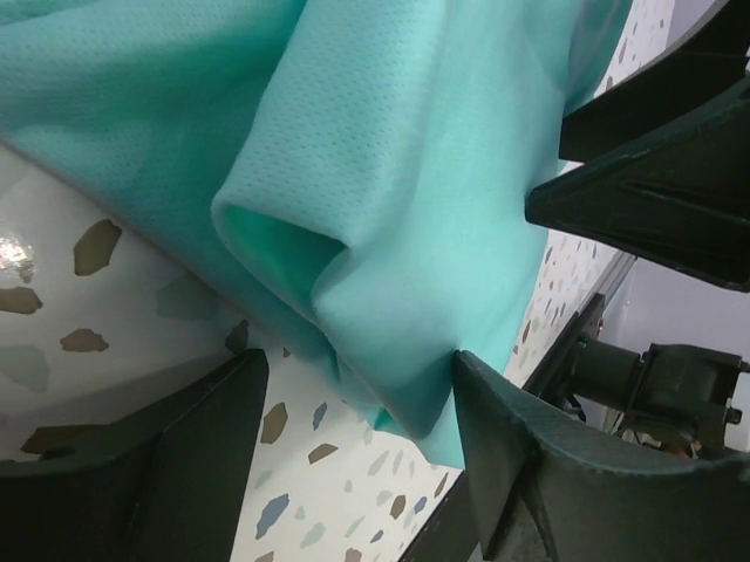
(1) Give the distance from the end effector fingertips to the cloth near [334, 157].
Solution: 80 millimeters
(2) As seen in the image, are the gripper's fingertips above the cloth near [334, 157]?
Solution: no
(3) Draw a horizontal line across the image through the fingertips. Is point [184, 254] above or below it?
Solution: above
